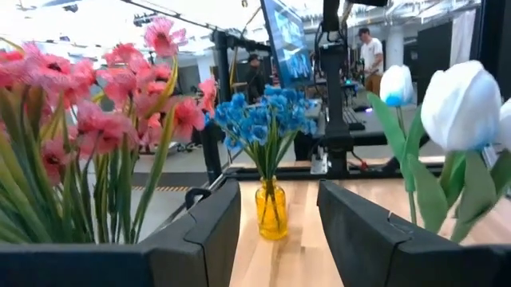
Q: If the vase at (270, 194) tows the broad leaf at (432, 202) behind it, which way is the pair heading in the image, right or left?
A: Left
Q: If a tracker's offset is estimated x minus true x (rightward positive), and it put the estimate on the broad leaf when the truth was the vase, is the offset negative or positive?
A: Positive
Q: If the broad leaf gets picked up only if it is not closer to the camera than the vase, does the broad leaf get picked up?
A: No
